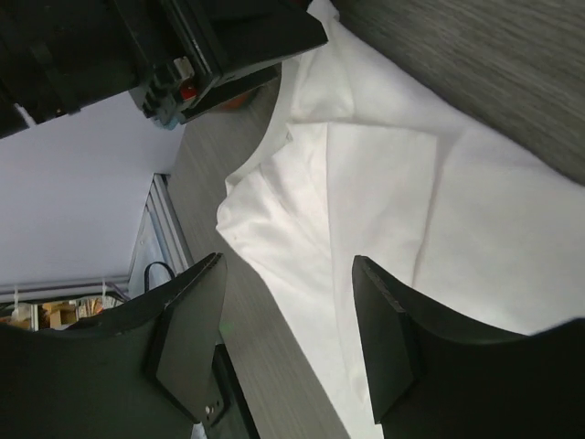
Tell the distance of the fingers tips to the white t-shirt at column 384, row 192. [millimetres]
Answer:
100
